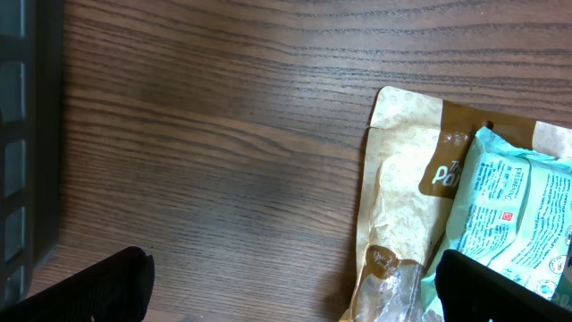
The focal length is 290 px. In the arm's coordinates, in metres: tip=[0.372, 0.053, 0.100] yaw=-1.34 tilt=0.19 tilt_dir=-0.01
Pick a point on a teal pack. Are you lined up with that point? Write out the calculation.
Teal pack: pixel (509, 223)
Where the gripper would land: (278, 169)
Error right in the picture ≈ 0.141 m
Error up in the picture ≈ -0.023 m
Picture right, in the arm's axes = (cos(yaw), sin(yaw)) = (cos(-1.34), sin(-1.34)) = (0.229, -0.973)
Picture up, in the arm's axes = (-sin(yaw), cos(yaw)) = (0.973, 0.229)
Move = error right · picture right + error up · picture up = 0.141 · (0.229, -0.973) + (-0.023) · (0.973, 0.229) = (0.010, -0.142) m
Target = tip + move = (0.372, 0.053) + (0.010, -0.142) = (0.382, -0.089) m
Length of the move = √(0.010² + (-0.142)²) = 0.142 m
Lined up (within 0.02 m)? 0.142 ≥ 0.02, so no
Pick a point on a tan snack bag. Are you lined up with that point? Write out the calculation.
Tan snack bag: pixel (424, 129)
Where the gripper would land: (278, 169)
Error right in the picture ≈ 0.094 m
Error up in the picture ≈ 0.029 m
Picture right, in the arm's axes = (cos(yaw), sin(yaw)) = (cos(-1.34), sin(-1.34)) = (0.229, -0.973)
Picture up, in the arm's axes = (-sin(yaw), cos(yaw)) = (0.973, 0.229)
Move = error right · picture right + error up · picture up = 0.094 · (0.229, -0.973) + 0.029 · (0.973, 0.229) = (0.050, -0.085) m
Target = tip + move = (0.372, 0.053) + (0.050, -0.085) = (0.422, -0.032) m
Length of the move = √(0.050² + (-0.085)²) = 0.099 m
Lined up (within 0.02 m)? 0.099 ≥ 0.02, so no
